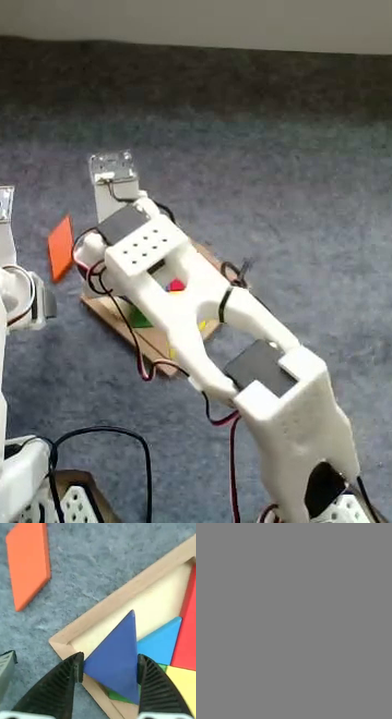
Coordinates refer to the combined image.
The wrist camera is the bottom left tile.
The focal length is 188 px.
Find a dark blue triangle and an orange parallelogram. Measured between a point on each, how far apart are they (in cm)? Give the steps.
Dark blue triangle: pixel (119, 644), depth ≈ 11.0 cm
Orange parallelogram: pixel (28, 562), depth ≈ 12.3 cm
Offset across the image ≈ 7.7 cm
Depth offset = 12.3 - 11.0 = 1.3 cm
Distance = √(offset across the image² + depth offset²) = √(7.7² + 1.3²) = 7.8 cm
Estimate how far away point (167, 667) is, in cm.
13.0
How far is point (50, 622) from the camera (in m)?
0.141
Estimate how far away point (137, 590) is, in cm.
12.2
